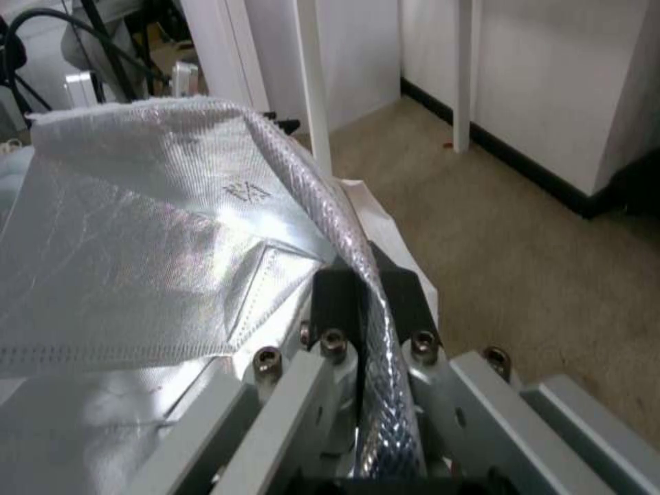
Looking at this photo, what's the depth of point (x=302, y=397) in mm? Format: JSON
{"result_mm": 76}
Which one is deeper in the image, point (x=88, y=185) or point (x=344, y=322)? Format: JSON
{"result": "point (x=88, y=185)"}
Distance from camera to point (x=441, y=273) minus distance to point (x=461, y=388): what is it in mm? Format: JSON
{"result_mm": 797}
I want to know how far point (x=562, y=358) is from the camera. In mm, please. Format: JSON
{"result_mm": 679}
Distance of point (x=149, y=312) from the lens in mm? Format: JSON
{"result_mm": 193}
